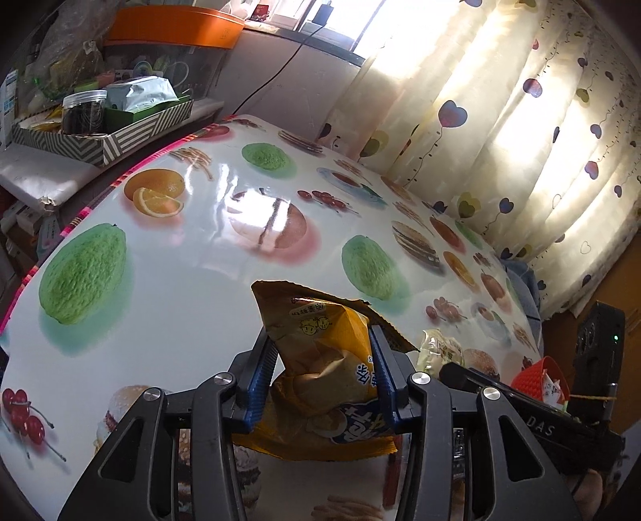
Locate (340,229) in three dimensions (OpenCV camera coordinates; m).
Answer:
(0.025, -0.044, 0.267)

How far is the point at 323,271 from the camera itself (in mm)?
213

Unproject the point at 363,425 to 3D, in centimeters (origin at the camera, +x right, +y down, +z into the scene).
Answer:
(1.9, 6.4, 8.5)

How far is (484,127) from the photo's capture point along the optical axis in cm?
35.2

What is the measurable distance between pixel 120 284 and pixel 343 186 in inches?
12.27

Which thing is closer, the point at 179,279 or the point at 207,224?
the point at 179,279

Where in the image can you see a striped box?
(100, 136)

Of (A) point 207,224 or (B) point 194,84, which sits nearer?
(A) point 207,224

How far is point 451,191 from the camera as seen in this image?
1.634 ft

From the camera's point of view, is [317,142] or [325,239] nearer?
[325,239]

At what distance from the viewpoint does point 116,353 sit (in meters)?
0.097

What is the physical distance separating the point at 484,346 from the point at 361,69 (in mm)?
531

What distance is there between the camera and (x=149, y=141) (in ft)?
0.827

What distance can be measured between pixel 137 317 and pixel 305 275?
0.131 meters

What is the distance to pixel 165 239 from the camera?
158 millimetres

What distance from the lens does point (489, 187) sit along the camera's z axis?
0.477 m

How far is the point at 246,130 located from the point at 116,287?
0.326m

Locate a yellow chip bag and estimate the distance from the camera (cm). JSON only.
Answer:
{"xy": [321, 368], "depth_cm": 9.3}

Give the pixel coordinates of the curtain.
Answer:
(500, 120)

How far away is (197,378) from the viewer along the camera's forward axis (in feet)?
0.376
